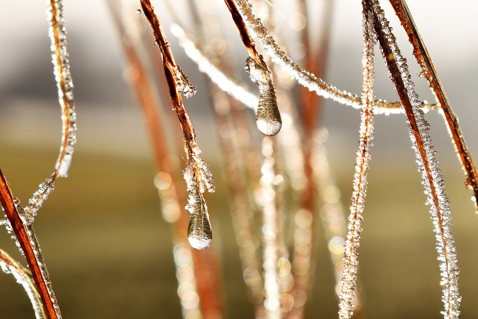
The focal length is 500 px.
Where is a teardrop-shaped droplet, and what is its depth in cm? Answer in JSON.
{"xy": [265, 97], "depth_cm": 8.3}
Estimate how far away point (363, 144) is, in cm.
8.8
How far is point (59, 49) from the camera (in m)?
0.092
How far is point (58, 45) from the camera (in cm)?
9.2
